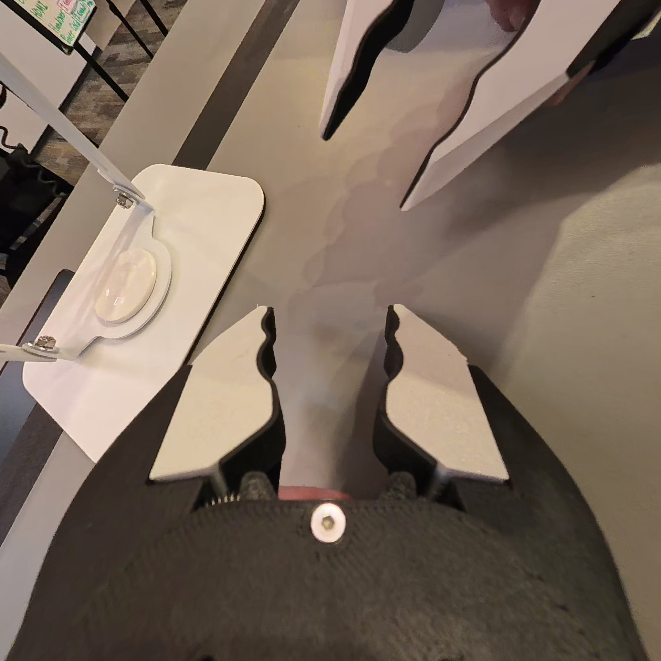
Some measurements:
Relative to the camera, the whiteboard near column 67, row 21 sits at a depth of 32.8 in.
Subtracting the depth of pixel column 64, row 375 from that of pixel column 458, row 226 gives -2.6 in.
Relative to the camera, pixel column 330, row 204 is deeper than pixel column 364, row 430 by 1.8 in.
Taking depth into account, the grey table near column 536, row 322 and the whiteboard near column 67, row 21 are 57.6 in apart.
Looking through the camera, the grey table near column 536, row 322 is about 5.1 in away.
